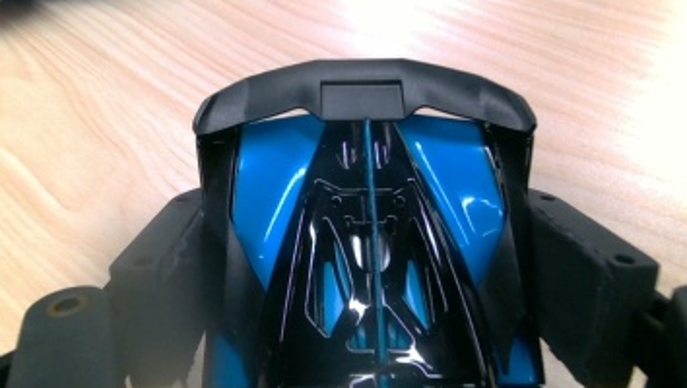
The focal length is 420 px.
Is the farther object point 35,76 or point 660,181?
point 35,76

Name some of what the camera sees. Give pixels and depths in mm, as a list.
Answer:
- blue toy car (367, 218): 75 mm
- table (57, 130): 168 mm

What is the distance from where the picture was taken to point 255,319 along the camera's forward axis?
70mm

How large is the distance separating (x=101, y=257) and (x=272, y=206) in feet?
0.303

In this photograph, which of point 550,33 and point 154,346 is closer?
point 154,346

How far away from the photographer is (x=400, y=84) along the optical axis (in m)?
0.081

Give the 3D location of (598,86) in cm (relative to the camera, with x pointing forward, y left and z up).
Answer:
(17.3, -10.2, 4.3)

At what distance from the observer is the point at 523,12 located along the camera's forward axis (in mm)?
202

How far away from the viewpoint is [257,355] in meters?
0.068

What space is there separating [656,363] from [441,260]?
0.108ft

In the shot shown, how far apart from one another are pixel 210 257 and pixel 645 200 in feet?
0.460

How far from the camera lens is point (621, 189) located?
145 millimetres

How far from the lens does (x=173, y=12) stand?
0.698 ft

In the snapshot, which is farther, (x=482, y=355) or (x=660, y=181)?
(x=660, y=181)

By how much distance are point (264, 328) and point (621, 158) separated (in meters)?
0.143

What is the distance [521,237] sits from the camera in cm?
7.8

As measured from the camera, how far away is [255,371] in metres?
0.067

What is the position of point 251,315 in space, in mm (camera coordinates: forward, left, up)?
(70, 15, -20)
